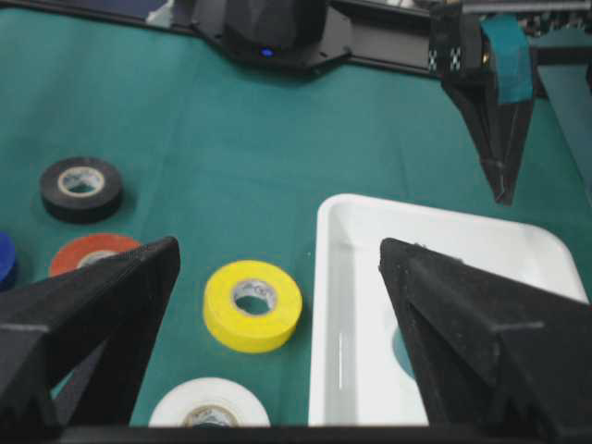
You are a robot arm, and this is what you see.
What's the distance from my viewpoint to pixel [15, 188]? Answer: The depth of pixel [15, 188] is 49.9 centimeters.
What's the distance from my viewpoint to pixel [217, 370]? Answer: The depth of pixel [217, 370] is 41.5 centimeters.
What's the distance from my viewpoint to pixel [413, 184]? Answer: The depth of pixel [413, 184] is 60.2 centimeters.
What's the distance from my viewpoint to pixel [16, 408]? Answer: The depth of pixel [16, 408] is 7.9 centimeters.
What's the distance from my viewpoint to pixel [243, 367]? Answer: The depth of pixel [243, 367] is 42.0 centimeters.
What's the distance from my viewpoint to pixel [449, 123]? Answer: The depth of pixel [449, 123] is 69.5 centimeters.
